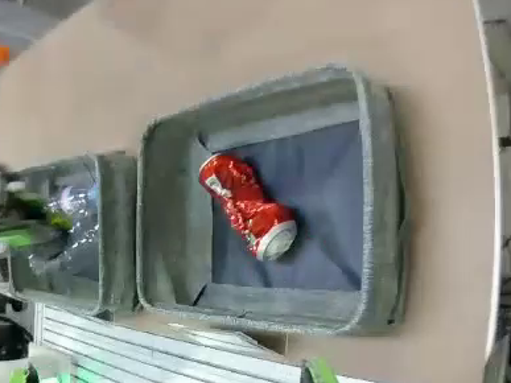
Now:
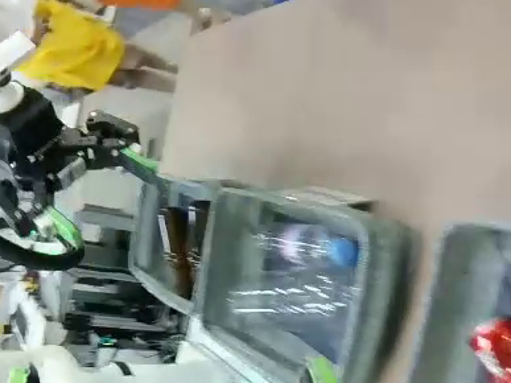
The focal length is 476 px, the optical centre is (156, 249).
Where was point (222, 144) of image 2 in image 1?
[24, 152]
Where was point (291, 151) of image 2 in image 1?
[68, 137]
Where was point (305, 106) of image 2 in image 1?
[75, 100]
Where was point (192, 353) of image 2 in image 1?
[37, 349]
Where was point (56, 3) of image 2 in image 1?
out of view
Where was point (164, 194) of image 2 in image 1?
out of view
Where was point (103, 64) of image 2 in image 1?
out of view
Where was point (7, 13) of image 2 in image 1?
out of view
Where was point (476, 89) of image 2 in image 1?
[180, 42]
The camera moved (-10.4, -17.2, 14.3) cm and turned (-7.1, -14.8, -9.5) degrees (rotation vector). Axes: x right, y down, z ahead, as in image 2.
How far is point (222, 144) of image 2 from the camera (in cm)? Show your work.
Match in image 1: (24, 152)
Lens distortion: too large to triangulate
Depth by eye ~ 88.8 cm
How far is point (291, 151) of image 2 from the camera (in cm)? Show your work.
Match in image 1: (68, 137)
Lens distortion: small
With the camera's turn undone = (68, 137) rotated by (7.1, 14.8, 9.5) degrees = (216, 71)
Disparity in y = 71 - 151 = -80 px
Pixels from centre = 71 - 249 = -178 px
Depth = (focal length * move down - pixels from centre * move ahead) / disparity = (476 * (-17.2) - (-178) * 14.3) / (-80) = (-8187.2 - (-2545.4)) / (-80) = -5641.8 / (-80) = 70.5 cm
